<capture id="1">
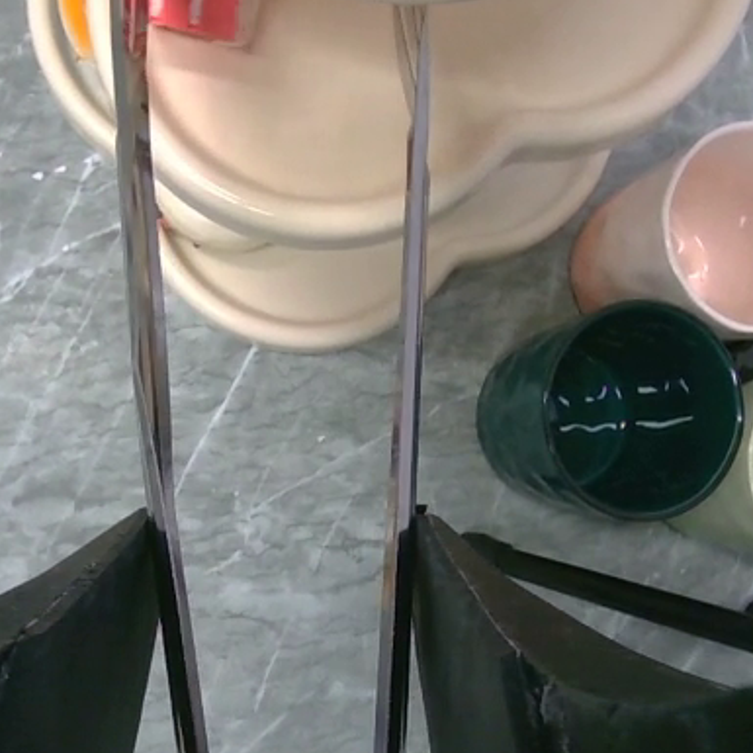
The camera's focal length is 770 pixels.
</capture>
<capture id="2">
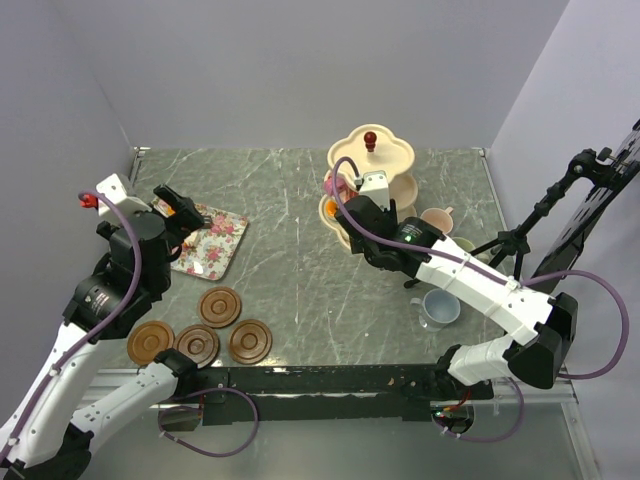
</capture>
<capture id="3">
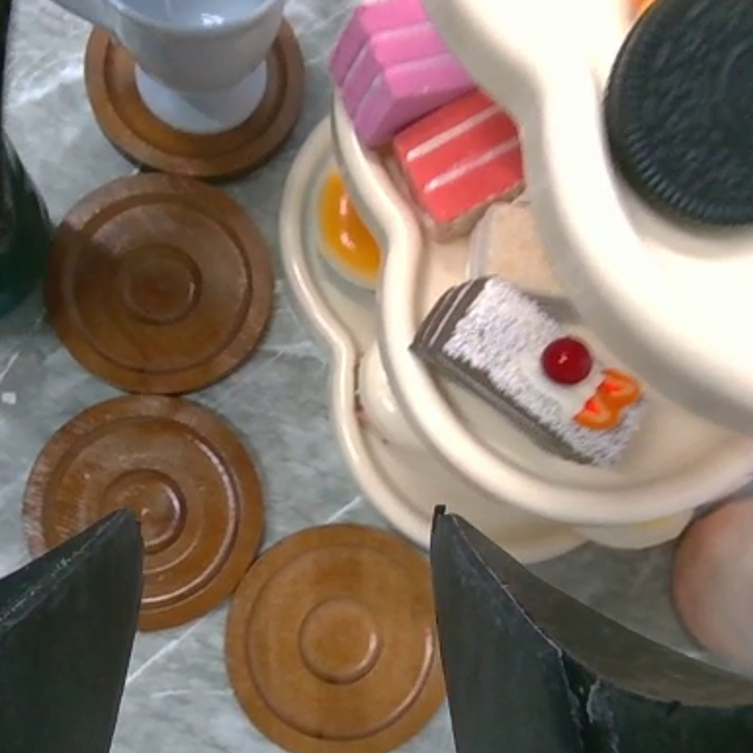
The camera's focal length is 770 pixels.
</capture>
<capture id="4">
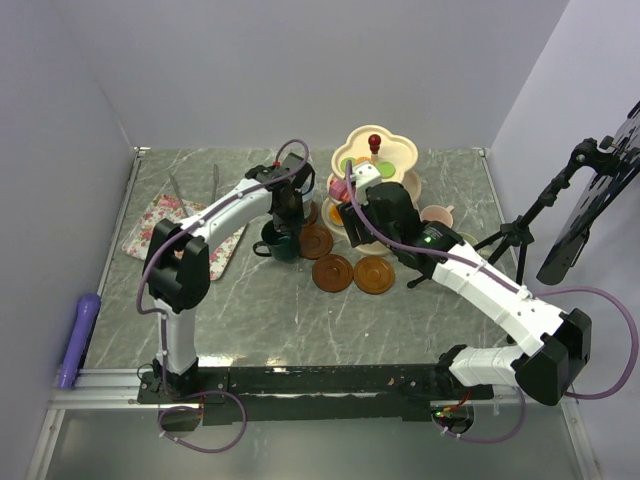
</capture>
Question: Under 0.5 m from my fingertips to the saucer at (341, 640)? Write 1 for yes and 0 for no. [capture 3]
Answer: 1

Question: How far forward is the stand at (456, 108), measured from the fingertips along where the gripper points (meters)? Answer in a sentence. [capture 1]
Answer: The remaining forward travel before the fingers are even with the stand at (456, 108) is 0.151 m.

